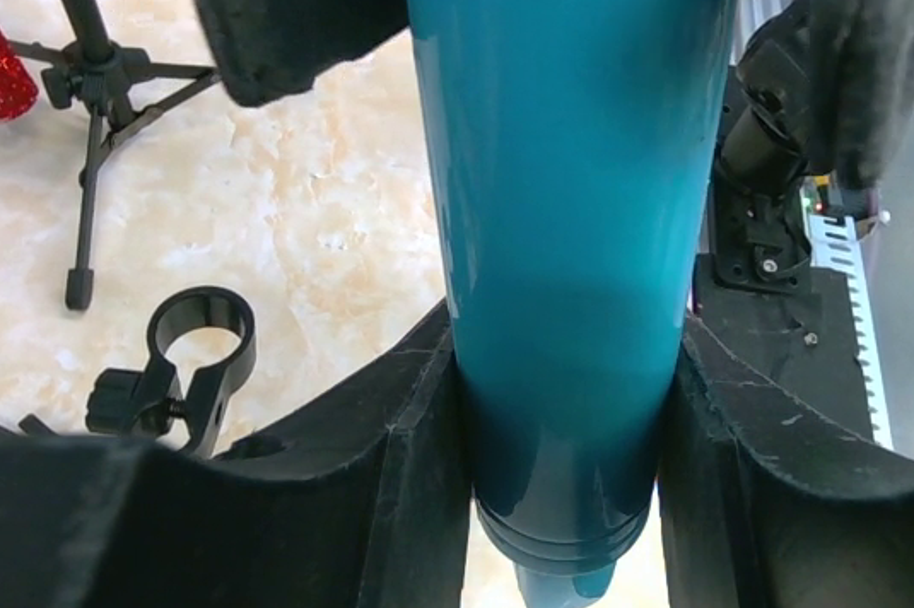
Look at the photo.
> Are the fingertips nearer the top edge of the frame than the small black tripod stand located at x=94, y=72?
No.
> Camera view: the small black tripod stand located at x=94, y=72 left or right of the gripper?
Confirmed: left.
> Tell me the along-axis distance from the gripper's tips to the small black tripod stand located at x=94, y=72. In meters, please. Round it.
0.22 m more.
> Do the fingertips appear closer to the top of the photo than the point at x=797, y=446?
Yes.
